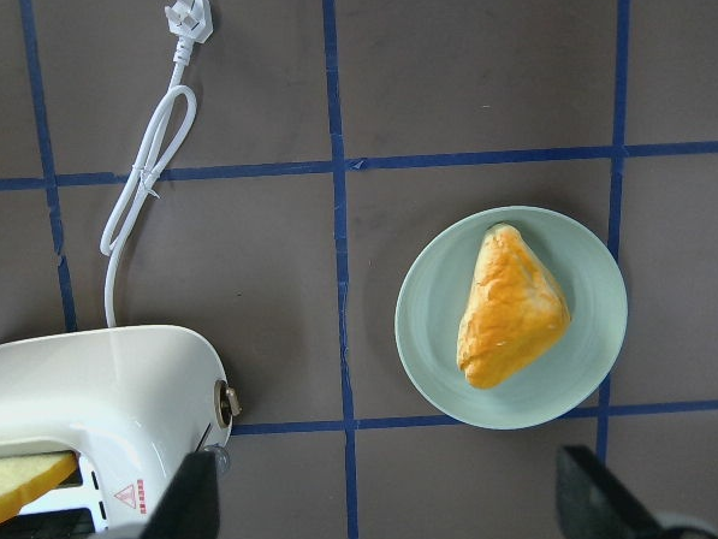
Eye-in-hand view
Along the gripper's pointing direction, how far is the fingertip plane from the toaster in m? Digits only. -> 0.202
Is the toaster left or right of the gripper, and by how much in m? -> left 0.152
